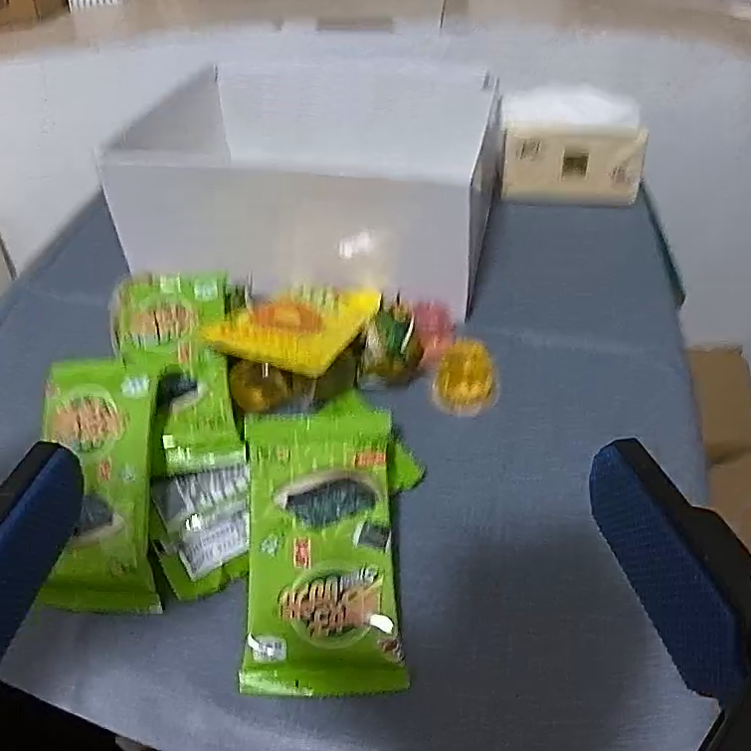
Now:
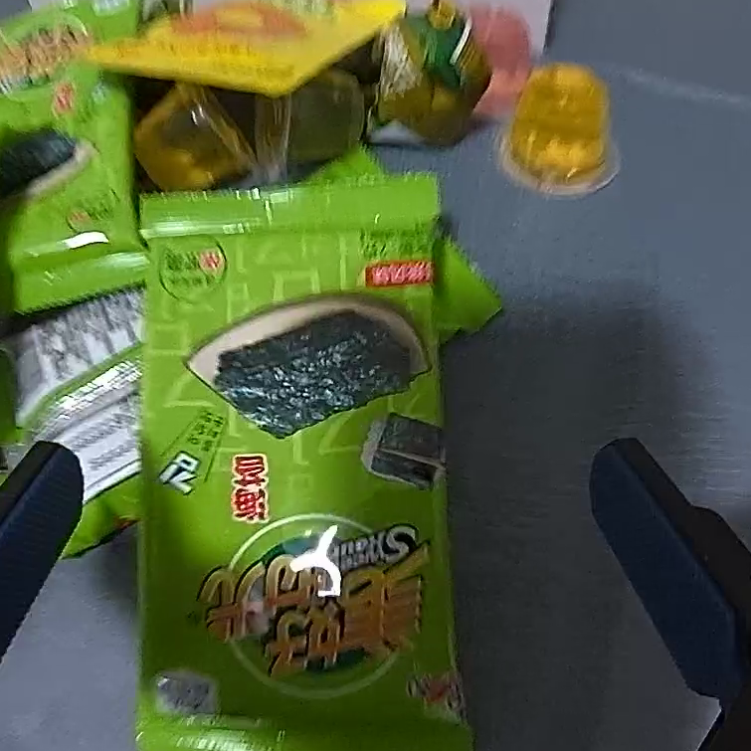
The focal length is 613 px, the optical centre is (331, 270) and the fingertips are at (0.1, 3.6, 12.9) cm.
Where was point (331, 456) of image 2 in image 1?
[339, 538]
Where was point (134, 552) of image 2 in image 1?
[245, 585]
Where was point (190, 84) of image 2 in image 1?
[265, 361]
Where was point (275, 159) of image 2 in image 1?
[305, 395]
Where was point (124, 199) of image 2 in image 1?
[229, 416]
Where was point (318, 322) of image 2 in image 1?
[334, 482]
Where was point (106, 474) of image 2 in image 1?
[228, 553]
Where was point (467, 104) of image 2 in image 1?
[411, 368]
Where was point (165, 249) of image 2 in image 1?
[259, 446]
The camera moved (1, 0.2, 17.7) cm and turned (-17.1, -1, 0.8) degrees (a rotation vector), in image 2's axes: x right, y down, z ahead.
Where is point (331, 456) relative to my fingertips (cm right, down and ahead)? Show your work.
Match in image 1: (339, 538)
Lens distortion: too large to triangulate
Depth by eye ~ 13.1 cm
Right of the camera = (x - centre x) * depth / focal length = (331 - 331) * 13.1 / 613 = 0.0 cm
Down from the camera = (y - centre y) * depth / focal length = (456 - 270) * 13.1 / 613 = 4.0 cm
Offset = (right, down, depth) - fingertips = (0.0, 4.0, 13.1) - (0.1, 3.6, 12.9) = (-0.1, 0.4, 0.2) cm
Would closing now pinch that exact spot? yes
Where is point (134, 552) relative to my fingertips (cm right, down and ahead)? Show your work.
Match in image 1: (245, 585)
Lens distortion: too large to triangulate
Depth by eye ~ 14.6 cm
Right of the camera ~ -5.3 cm
Down from the camera ~ 7.6 cm
Offset = (right, down, depth) - fingertips = (-5.3, 7.6, 14.6) - (0.1, 3.6, 12.9) = (-5.4, 4.0, 1.7) cm
Would closing now pinch that exact spot? no
